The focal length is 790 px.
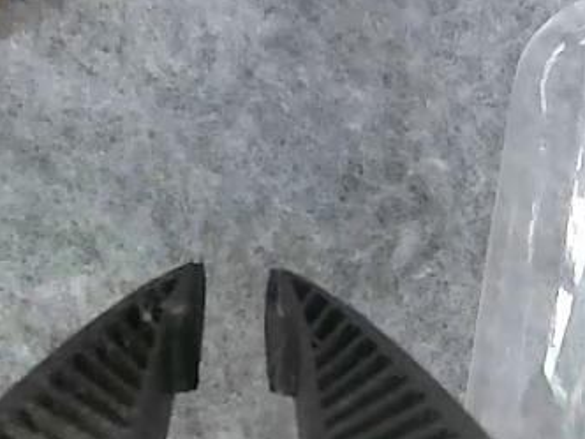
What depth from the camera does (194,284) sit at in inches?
5.03

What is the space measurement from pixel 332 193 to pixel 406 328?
0.03 meters

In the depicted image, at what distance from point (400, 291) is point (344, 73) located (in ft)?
0.15

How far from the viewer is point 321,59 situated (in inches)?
6.50

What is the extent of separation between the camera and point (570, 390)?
0.563ft

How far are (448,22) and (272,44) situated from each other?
0.139ft

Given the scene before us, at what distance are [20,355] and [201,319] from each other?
1.43 inches

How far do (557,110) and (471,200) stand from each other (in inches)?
1.25

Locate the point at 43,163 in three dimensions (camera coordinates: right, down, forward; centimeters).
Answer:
(-4.6, -1.0, 14.6)

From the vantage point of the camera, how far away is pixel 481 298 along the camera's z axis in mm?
170

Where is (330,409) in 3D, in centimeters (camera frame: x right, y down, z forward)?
(0.5, 2.5, 10.5)

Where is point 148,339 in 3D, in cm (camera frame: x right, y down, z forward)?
(-2.0, 1.7, 11.5)

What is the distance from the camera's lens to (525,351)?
0.17 metres

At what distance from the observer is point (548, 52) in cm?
18.3

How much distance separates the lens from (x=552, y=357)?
17.1cm

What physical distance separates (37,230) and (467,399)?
9.2cm

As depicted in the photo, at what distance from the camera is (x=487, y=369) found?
16.8cm

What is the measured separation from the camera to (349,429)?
0.10 m
